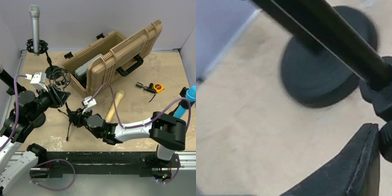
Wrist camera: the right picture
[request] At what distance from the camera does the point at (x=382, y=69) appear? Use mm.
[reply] I'd say 139 millimeters.
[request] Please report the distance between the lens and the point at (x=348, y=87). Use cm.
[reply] Depth: 36.0 centimeters.
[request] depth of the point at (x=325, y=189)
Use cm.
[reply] About 10.2 centimeters from the camera.
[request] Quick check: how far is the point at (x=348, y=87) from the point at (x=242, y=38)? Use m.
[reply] I get 0.206 meters.
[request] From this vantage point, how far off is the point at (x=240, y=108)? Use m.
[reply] That's 0.460 meters.
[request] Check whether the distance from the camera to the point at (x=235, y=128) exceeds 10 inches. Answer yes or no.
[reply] Yes
